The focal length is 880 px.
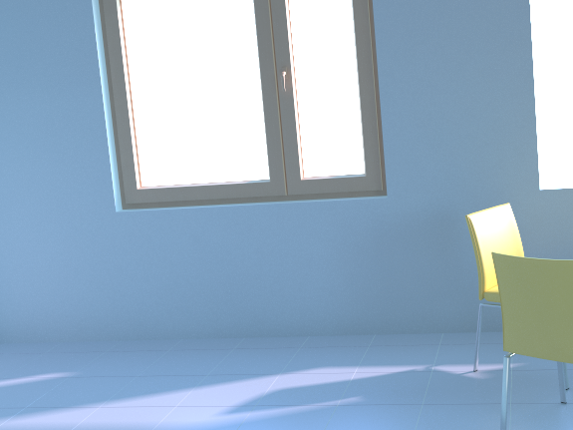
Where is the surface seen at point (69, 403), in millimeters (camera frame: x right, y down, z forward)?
(-956, 832, 4040)

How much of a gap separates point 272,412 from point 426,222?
131 centimetres

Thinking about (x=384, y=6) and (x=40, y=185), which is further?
(x=40, y=185)

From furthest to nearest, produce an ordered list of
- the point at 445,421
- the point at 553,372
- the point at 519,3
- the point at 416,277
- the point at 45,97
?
the point at 45,97 > the point at 416,277 > the point at 519,3 > the point at 553,372 > the point at 445,421

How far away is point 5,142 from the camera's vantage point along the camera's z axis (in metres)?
4.94

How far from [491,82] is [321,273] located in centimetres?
131

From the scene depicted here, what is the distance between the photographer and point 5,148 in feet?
16.2

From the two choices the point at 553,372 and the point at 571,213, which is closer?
the point at 553,372

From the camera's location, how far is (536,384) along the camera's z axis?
3644 millimetres

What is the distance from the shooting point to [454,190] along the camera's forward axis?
171 inches

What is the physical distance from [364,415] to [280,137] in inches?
64.6

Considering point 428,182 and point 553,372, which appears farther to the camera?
point 428,182

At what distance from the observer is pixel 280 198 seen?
15.3 feet

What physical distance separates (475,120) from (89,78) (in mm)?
2039

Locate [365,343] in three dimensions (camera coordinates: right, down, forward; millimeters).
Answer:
(397, 647, 4452)

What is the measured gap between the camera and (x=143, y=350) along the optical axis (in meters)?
4.73

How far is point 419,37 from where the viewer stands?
427 centimetres

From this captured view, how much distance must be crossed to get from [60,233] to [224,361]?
4.07 ft

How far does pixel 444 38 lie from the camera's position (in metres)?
4.24

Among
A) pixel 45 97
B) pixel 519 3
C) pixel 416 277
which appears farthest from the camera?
pixel 45 97

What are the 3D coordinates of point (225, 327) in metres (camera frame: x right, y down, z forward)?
(-0.32, 0.60, 4.79)

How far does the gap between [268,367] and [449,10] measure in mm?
1923

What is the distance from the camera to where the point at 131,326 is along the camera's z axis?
16.2ft
